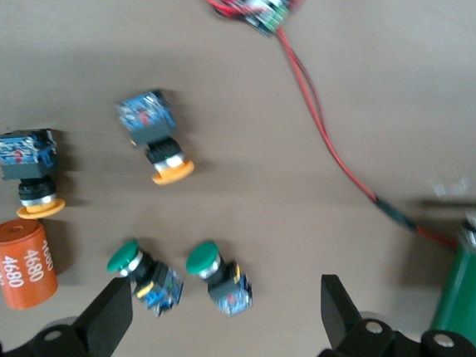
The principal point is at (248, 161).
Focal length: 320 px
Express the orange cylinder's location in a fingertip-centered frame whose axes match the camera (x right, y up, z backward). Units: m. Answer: (-0.206, -0.016, -0.135)
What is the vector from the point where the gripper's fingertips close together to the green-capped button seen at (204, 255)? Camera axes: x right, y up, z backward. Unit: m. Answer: (-0.034, -0.034, -0.164)
